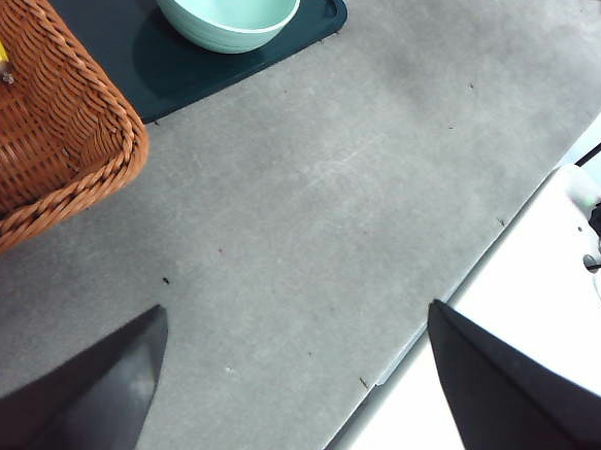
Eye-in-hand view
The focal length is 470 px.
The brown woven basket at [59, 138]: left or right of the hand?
That's left.
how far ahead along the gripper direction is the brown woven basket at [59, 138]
Roughly 0.203 m ahead of the tips.
